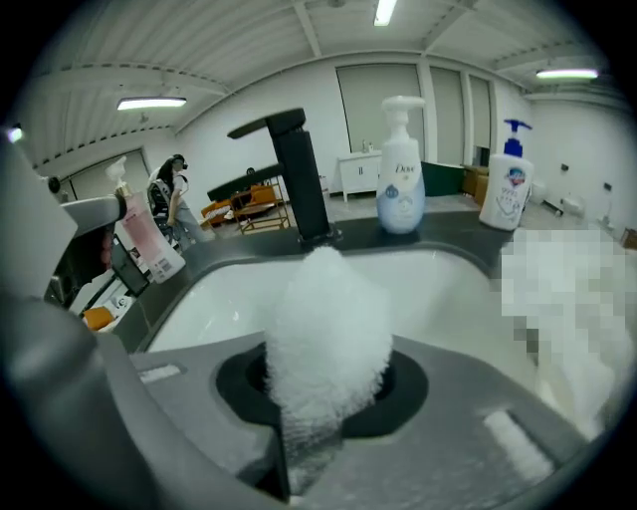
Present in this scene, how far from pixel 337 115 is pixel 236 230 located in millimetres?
2916

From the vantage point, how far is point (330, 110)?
7.163 ft

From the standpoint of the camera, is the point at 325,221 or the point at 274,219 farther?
the point at 274,219

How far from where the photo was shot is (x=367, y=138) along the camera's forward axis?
2.50m

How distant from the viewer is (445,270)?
16.3cm

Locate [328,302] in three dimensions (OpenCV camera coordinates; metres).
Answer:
(0.003, 0.023, 0.065)

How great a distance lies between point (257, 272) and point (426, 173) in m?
2.94

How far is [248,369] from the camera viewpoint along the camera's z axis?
0.06 meters

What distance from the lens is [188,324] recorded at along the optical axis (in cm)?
17.5

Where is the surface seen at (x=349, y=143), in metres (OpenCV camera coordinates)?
(0.531, -2.060, 2.555)

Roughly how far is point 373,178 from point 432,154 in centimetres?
148.5

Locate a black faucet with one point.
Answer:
(298, 175)

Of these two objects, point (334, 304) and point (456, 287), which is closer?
point (334, 304)

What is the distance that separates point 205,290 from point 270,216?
2866 mm

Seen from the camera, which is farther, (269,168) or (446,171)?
(446,171)

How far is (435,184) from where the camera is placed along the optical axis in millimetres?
2187

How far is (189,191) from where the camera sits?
3368 mm

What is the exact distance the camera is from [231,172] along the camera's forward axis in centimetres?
304.4
